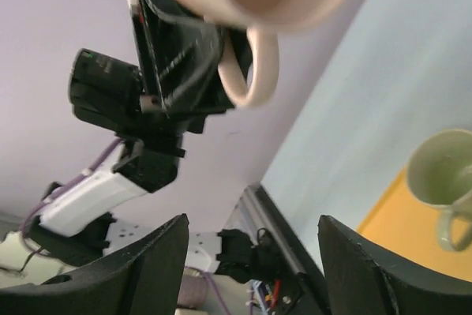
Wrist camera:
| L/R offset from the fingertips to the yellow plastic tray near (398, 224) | 20.8 centimeters right |
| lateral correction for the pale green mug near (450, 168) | right |
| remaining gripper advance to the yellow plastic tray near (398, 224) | 15.2 centimeters |
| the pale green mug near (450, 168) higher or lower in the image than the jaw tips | higher |
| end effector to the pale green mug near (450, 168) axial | 16.6 centimeters |
